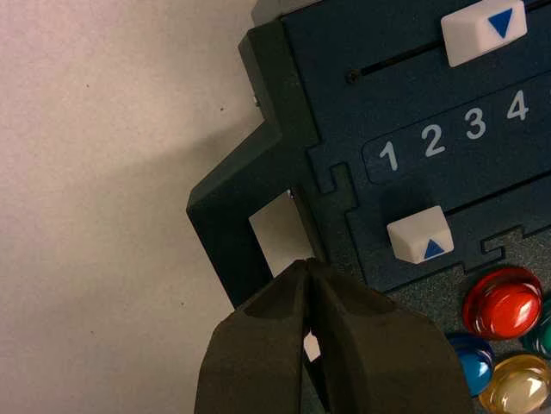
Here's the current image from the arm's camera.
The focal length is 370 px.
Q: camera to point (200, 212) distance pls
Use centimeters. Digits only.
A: 11.8
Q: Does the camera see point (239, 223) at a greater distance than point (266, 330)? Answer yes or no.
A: yes
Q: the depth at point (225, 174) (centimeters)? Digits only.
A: 11.7
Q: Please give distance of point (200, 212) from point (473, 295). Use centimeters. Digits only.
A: 10.9
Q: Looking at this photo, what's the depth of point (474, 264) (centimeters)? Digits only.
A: 13.9
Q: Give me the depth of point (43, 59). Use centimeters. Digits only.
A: 17.1
